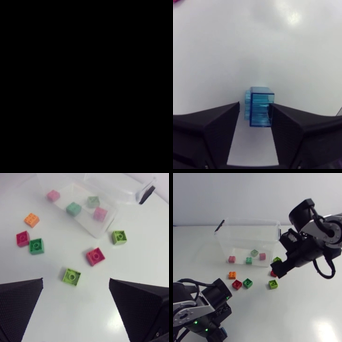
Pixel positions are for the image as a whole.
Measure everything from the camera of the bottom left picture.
If I'm looking through this camera, how far away is the container near column 108, row 221?
~18.6 centimeters
If I'm looking through this camera, how far away is the lime brick near column 71, row 276?
~23.2 centimeters
Hey, how wide's the lime brick near column 71, row 276?
~3.2 centimeters
